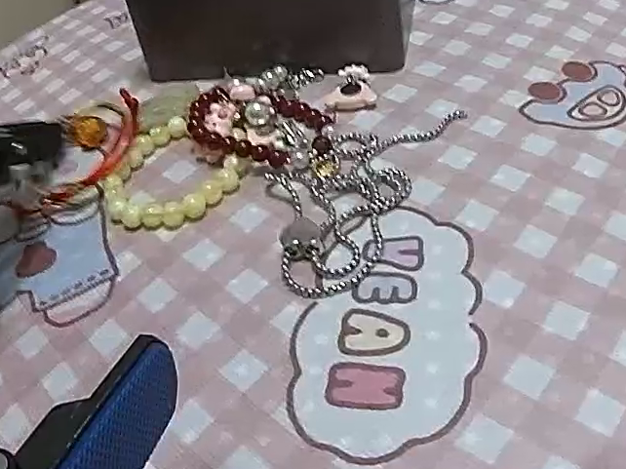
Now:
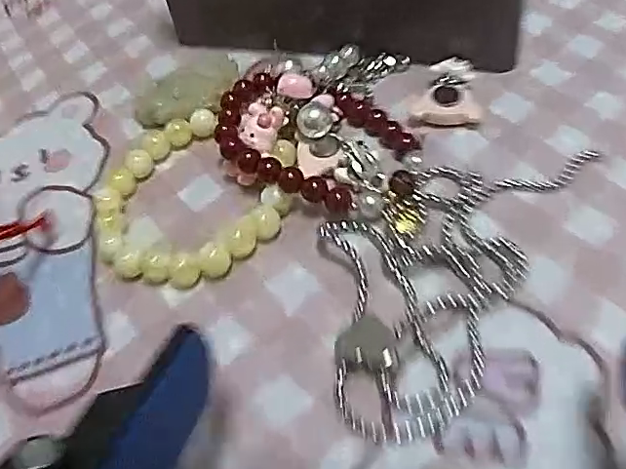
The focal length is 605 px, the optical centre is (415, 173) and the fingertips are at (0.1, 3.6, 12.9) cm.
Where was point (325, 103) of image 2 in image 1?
[264, 102]
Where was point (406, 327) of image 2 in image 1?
[329, 228]
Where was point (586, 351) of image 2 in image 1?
[456, 230]
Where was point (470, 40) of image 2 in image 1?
[365, 51]
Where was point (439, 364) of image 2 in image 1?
[353, 248]
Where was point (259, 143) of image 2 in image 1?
[220, 129]
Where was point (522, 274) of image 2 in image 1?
[408, 190]
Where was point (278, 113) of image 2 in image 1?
[231, 109]
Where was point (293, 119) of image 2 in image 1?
[242, 113]
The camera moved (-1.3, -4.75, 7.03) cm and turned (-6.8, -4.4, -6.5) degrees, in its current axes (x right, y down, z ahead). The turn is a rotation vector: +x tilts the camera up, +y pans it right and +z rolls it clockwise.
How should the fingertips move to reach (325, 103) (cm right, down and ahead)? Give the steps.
Match in image 1: (264, 102)
Lens distortion: small
With the camera's turn undone = (264, 102) rotated by (6.8, 4.4, 6.5) degrees = (323, 15)
Disparity in y = 15 - 103 = -88 px
Pixels from centre = 15 - 173 = -158 px
Depth = (focal length * move down - pixels from centre * move ahead) / disparity = (605 * (-4.75) - (-158) * 7.03) / (-88) = (-2873.75 - (-1110.74)) / (-88) = -1763.01 / (-88) = 20.0 cm
Right of the camera = (x - centre x) * depth / focal length = (325 - 415) * 20.0 / 605 = -3.0 cm
Down from the camera = (y - centre y) * depth / focal length = (103 - 173) * 20.0 / 605 = -2.3 cm
Offset = (right, down, depth) - fingertips = (-3.0, -2.3, 20.0) - (0.1, 3.6, 12.9) = (-3.1, -5.9, 7.1) cm
Between the fingers? no
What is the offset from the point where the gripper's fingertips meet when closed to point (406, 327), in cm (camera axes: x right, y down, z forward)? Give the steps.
Match in image 1: (329, 228)
Lens distortion: small
With the camera's turn undone = (329, 228) rotated by (6.8, 4.4, 6.5) degrees = (375, 149)
Disparity in y = 149 - 327 = -178 px
Pixels from centre = 149 - 173 = -24 px
Depth = (focal length * move down - pixels from centre * move ahead) / disparity = (605 * (-4.75) - (-24) * 7.03) / (-178) = (-2873.75 - (-168.72)) / (-178) = -2705.03 / (-178) = 15.2 cm
Right of the camera = (x - centre x) * depth / focal length = (406 - 415) * 15.2 / 605 = -0.2 cm
Down from the camera = (y - centre y) * depth / focal length = (327 - 173) * 15.2 / 605 = 3.9 cm
Offset = (right, down, depth) - fingertips = (-0.2, 3.9, 15.2) - (0.1, 3.6, 12.9) = (-0.3, 0.3, 2.3) cm
Between the fingers? no
